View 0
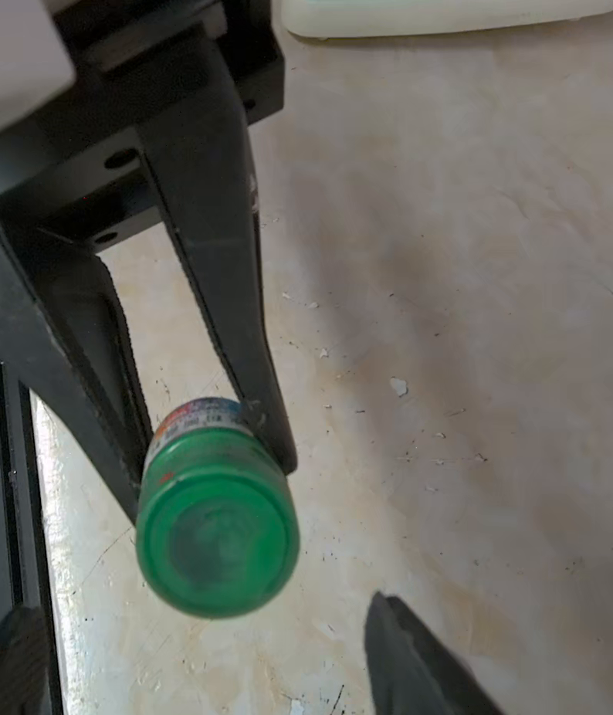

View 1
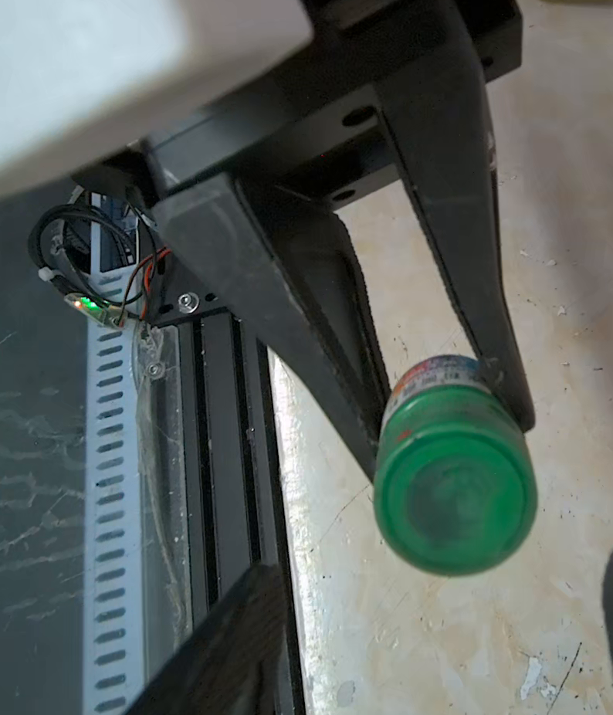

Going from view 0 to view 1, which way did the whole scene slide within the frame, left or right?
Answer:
Right.
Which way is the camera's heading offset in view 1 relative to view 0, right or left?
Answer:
Left.
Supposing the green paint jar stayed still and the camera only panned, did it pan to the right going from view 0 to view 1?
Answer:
No.
